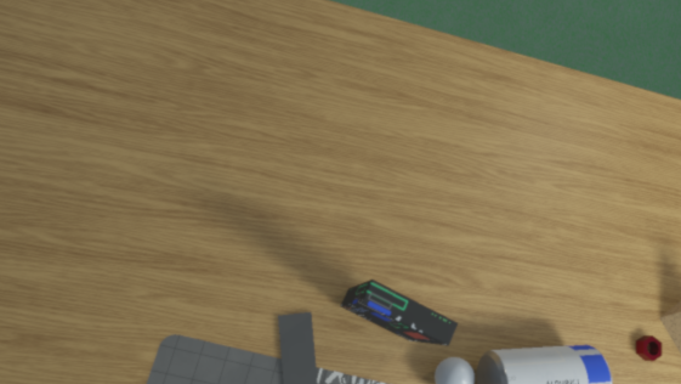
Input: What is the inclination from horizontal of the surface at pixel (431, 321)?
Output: 0 degrees
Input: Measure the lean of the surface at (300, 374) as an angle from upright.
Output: 90 degrees
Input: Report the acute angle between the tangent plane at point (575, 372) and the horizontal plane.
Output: 17 degrees
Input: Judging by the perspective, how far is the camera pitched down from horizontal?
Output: 73 degrees
